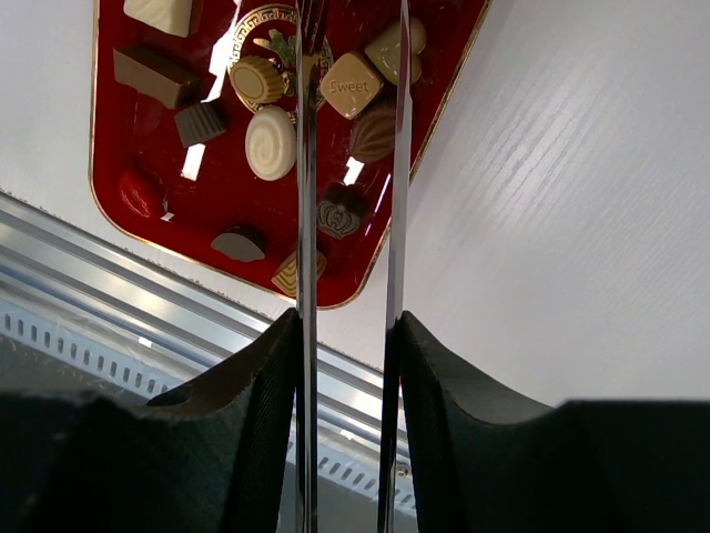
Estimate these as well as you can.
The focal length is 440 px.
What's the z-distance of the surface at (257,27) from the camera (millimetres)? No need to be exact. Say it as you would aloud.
Two hundred seven millimetres
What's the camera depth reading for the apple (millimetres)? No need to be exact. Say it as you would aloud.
Apple not found
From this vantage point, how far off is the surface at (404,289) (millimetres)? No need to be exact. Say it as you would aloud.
Two hundred sixty-seven millimetres
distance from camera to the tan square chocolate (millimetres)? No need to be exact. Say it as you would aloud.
Two hundred three millimetres
